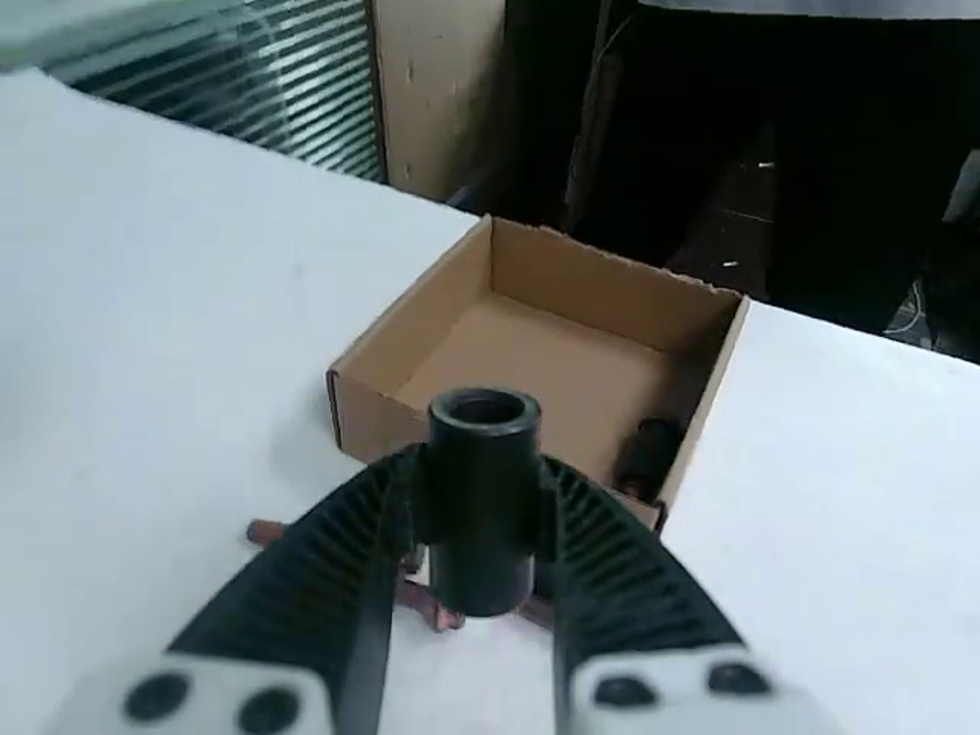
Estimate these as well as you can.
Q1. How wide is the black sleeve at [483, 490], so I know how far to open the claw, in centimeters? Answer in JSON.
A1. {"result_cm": 2.6}

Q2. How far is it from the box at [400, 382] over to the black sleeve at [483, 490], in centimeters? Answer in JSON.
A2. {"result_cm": 23.9}

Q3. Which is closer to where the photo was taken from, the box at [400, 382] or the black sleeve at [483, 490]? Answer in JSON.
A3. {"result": "black sleeve"}

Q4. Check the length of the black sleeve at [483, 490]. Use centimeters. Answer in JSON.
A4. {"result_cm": 4.5}

